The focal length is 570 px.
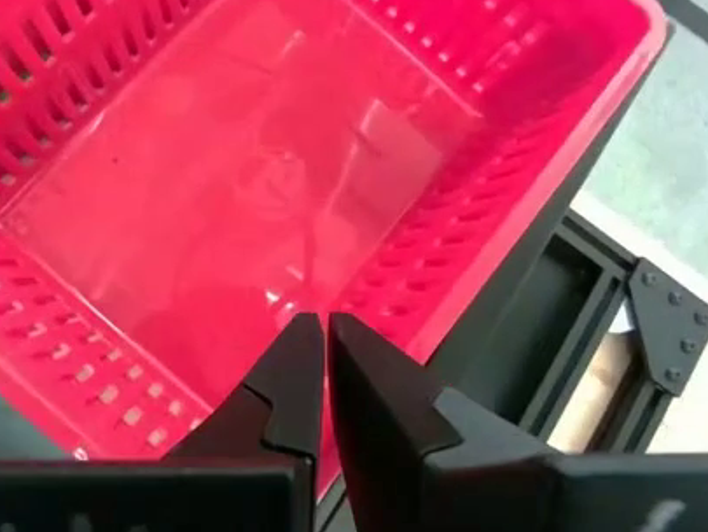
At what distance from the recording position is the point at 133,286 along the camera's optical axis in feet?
0.865

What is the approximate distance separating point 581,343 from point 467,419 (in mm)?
302

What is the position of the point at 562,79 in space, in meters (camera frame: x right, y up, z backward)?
(0.087, 0.079, -0.252)

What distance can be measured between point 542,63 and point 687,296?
18.0 centimetres

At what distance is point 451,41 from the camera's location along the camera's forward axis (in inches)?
11.37

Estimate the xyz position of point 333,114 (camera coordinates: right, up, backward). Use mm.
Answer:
(-12, 79, -298)

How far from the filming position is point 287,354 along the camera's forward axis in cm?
8.6

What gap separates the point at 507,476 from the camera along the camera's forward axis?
1.68 inches

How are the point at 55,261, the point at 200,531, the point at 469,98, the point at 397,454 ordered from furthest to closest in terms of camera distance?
1. the point at 469,98
2. the point at 55,261
3. the point at 397,454
4. the point at 200,531

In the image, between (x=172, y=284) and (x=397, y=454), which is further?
(x=172, y=284)

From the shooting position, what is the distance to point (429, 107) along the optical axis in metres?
0.311

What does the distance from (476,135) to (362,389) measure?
10.11 inches

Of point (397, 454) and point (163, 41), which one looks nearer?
point (397, 454)

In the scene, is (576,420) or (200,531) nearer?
(200,531)

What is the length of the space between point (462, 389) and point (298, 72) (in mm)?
196

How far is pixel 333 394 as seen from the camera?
0.321 feet

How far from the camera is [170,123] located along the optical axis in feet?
0.903

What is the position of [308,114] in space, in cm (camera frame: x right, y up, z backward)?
(-2.4, 7.9, -29.5)

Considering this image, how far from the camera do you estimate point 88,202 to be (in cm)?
26.0

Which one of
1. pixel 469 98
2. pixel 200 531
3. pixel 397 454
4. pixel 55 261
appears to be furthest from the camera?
pixel 469 98

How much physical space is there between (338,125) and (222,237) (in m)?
0.084

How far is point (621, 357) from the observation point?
35.4 centimetres

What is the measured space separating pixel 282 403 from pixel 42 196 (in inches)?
9.25
